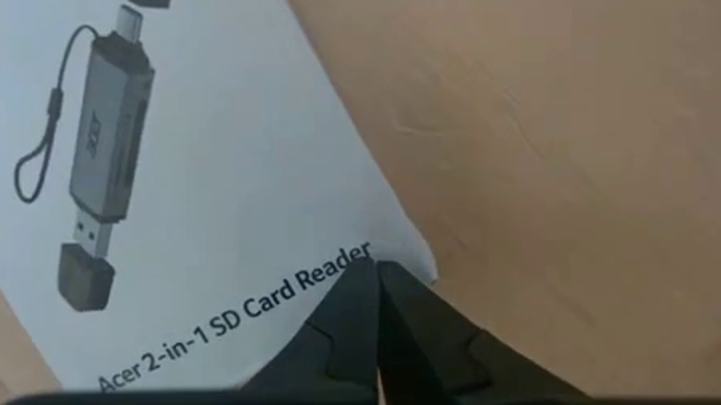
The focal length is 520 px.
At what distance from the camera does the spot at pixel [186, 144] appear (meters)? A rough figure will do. about 0.10 m
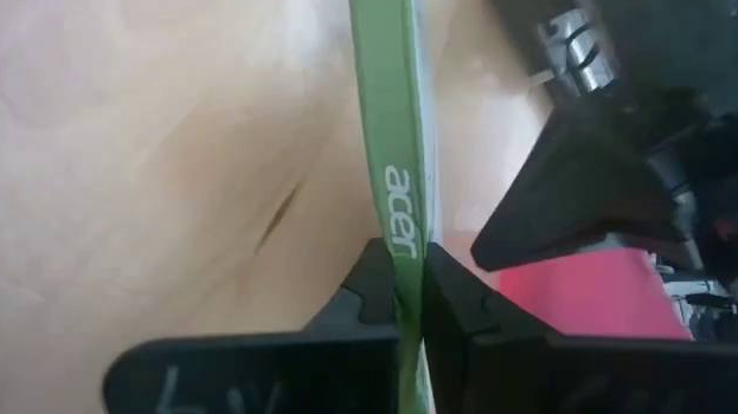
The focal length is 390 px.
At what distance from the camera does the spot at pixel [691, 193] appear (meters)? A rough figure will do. about 0.13 m
